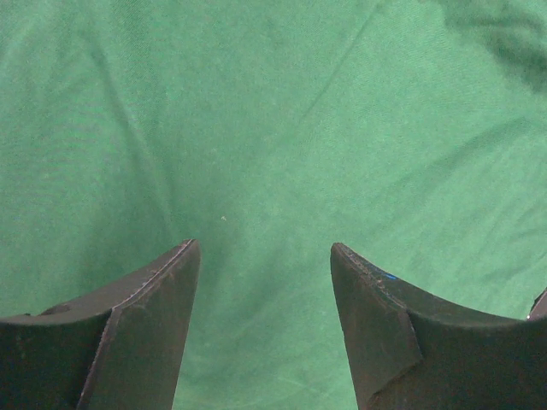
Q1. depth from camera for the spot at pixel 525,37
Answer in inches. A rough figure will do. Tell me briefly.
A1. Close to 9 inches.

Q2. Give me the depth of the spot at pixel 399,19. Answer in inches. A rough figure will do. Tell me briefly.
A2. The camera is 8 inches from the spot at pixel 399,19.

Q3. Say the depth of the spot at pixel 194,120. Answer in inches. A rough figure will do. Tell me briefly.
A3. 8 inches, roughly.

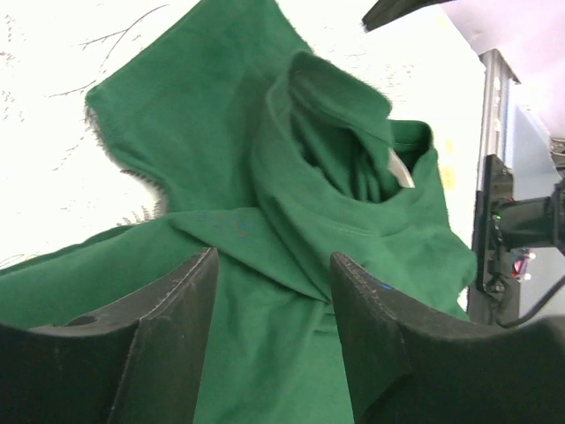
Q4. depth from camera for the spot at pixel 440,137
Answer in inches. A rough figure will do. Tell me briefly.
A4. Close to 16 inches.

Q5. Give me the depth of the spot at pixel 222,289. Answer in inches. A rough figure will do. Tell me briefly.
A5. The camera is 8 inches from the spot at pixel 222,289.

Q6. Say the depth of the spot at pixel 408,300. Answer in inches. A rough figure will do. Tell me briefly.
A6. 4 inches, roughly.

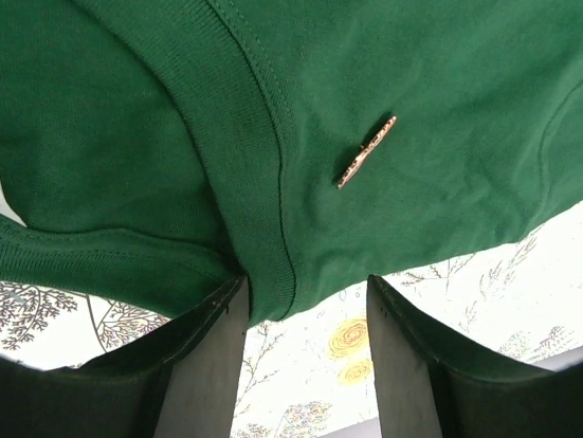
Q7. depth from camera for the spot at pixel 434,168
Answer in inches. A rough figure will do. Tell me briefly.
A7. Close to 7 inches.

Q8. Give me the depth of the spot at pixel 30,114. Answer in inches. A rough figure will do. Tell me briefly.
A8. The camera is 4 inches from the spot at pixel 30,114.

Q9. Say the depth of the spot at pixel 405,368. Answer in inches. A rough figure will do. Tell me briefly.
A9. 3 inches, roughly.

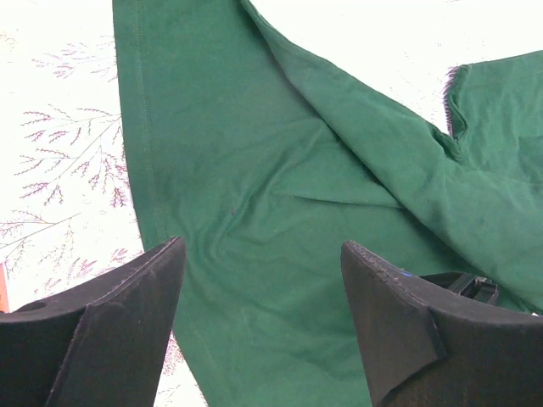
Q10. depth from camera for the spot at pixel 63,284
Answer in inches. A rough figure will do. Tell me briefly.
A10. Close to 11 inches.

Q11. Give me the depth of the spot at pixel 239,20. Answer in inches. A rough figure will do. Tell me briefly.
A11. The camera is 11 inches from the spot at pixel 239,20.

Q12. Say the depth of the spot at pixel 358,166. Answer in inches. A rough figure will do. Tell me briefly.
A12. 13 inches, roughly.

